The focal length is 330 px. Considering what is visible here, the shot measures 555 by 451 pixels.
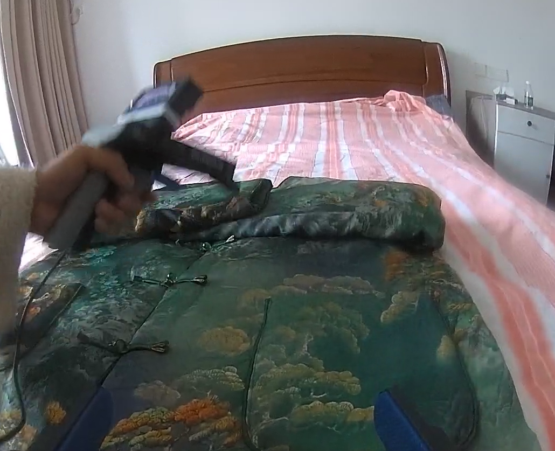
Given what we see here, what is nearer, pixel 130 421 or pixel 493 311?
pixel 130 421

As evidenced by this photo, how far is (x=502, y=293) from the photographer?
0.944 ft

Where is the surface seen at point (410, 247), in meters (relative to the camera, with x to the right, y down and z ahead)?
(0.132, 0.017, 0.313)

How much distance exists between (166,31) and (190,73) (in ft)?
1.410

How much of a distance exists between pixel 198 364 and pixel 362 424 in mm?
104

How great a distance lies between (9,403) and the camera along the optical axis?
0.155m

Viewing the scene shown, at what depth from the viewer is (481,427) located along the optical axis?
0.122 meters

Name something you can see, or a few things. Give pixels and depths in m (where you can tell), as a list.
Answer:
- white cabinet (523, 141)
- brown wooden headboard (302, 66): 1.753 m
- large green jacket (291, 335): 0.201 m

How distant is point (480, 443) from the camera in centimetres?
11.5

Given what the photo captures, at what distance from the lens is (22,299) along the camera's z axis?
0.904 feet

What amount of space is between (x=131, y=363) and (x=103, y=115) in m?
2.502

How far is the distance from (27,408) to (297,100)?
186.8 cm

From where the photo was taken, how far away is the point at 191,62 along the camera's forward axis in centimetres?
185.4

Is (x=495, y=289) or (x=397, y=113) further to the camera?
(x=397, y=113)

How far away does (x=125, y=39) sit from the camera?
1.958 metres

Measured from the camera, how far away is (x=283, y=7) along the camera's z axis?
1751 mm

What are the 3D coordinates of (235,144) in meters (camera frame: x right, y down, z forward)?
(-0.164, -0.336, 1.337)

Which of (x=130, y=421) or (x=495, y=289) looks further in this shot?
(x=495, y=289)
